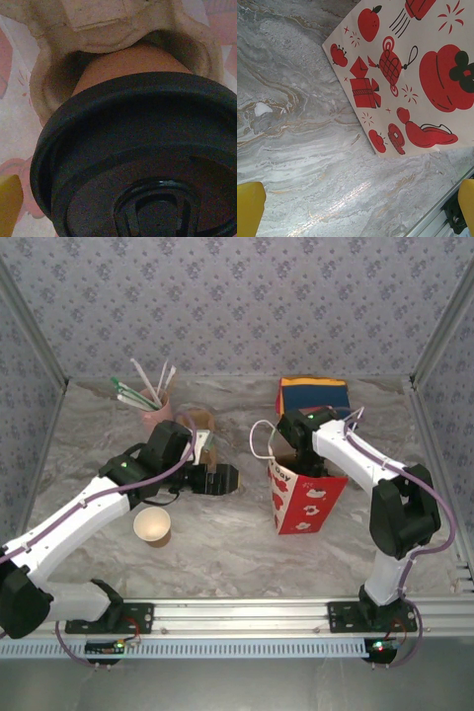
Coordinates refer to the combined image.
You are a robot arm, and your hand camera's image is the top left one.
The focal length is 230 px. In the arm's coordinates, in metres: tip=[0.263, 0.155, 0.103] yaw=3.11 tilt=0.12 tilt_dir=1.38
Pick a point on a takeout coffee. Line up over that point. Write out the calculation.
Takeout coffee: pixel (148, 128)
Where the gripper would land: (128, 184)
Gap right in the image ≈ 0.007 m
Gap up in the image ≈ 0.038 m
Image right, in the arm's axes = (cos(yaw), sin(yaw)) = (cos(3.11), sin(3.11)) = (-1.000, 0.032)
Image up, in the arm's axes = (-sin(yaw), cos(yaw)) = (-0.032, -1.000)
Move = gap right * image right + gap up * image up = 0.007 * (-1.000, 0.032) + 0.038 * (-0.032, -1.000) = (-0.008, -0.038) m
Goal = tip + move = (0.263, 0.155) + (-0.008, -0.038) = (0.255, 0.117) m
Distance to move = sqrt((-0.008)^2 + (-0.038)^2) = 0.039 m
Lined up already (within 0.02 m)? 0.039 >= 0.02, so no
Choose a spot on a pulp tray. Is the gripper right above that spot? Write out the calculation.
Pulp tray: pixel (102, 1)
Where the gripper would land: (128, 184)
Gap right in the image ≈ -0.010 m
Gap up in the image ≈ 0.064 m
Image right, in the arm's axes = (cos(yaw), sin(yaw)) = (cos(3.11), sin(3.11)) = (-1.000, 0.032)
Image up, in the arm's axes = (-sin(yaw), cos(yaw)) = (-0.032, -1.000)
Move = gap right * image right + gap up * image up = -0.010 * (-1.000, 0.032) + 0.064 * (-0.032, -1.000) = (0.008, -0.064) m
Goal = tip + move = (0.263, 0.155) + (0.008, -0.064) = (0.271, 0.091) m
Distance to move = sqrt(0.008^2 + (-0.064)^2) = 0.064 m
Lined up (within 0.02 m)? 0.064 >= 0.02, so no
